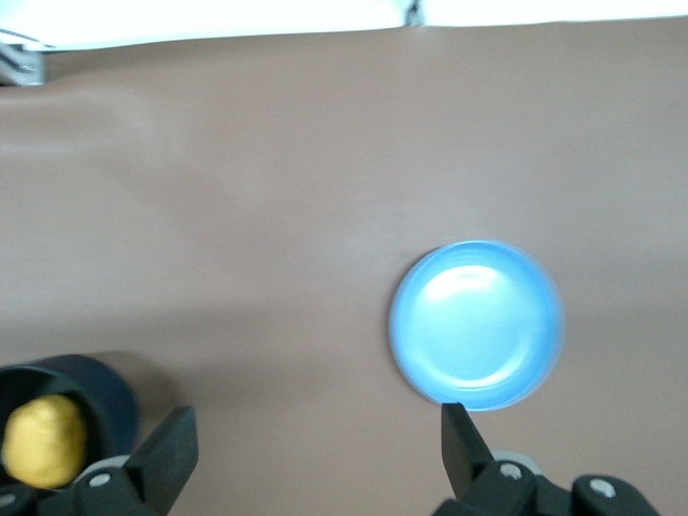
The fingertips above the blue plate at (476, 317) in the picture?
no

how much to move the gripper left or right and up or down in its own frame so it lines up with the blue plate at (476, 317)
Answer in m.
right: 0.170, down: 0.049

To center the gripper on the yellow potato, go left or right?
left

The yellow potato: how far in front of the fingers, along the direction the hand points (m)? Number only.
0.214

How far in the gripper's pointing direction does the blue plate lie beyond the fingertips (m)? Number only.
0.331

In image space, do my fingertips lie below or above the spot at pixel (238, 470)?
above

